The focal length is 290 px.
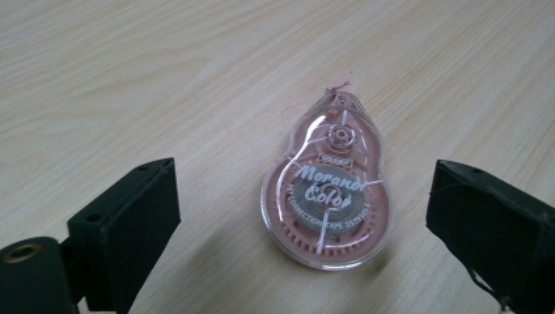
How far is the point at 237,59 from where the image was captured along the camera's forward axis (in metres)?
0.167

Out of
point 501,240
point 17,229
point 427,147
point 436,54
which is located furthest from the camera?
point 436,54

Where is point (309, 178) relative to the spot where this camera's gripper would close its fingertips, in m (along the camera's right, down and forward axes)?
(0.004, 0.001, 0.005)

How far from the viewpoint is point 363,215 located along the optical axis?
11.3 centimetres

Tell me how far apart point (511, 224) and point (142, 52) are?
186 millimetres

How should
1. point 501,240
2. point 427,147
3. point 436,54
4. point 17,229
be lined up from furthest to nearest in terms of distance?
point 436,54 > point 427,147 > point 17,229 > point 501,240

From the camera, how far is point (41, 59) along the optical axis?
16.3cm

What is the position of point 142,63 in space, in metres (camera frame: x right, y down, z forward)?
(-0.078, -0.054, 0.163)

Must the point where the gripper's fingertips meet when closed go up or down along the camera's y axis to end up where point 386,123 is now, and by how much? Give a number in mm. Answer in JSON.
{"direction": "up", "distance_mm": 25}

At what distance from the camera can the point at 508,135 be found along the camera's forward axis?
0.476ft

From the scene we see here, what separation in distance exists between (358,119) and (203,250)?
0.292 feet

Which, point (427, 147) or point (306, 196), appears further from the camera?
point (427, 147)

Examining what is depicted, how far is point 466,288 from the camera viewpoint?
10.8 centimetres

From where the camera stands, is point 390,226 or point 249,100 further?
point 249,100

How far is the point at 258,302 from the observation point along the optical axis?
0.103 m

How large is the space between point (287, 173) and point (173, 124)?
64 mm

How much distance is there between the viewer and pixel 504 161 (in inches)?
5.39

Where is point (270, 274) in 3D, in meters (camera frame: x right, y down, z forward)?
(-0.003, 0.045, 0.109)

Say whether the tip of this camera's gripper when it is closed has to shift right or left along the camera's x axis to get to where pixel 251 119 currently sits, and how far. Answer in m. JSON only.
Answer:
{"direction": "left", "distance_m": 0.023}

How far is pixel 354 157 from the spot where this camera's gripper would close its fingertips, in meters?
0.027

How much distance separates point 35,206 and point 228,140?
85 mm

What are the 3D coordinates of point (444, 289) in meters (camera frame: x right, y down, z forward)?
(0.063, 0.050, 0.107)

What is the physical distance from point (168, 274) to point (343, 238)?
0.068m

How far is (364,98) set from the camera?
154 millimetres

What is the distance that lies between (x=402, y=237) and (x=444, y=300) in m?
0.026

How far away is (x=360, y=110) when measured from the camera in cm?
14.4
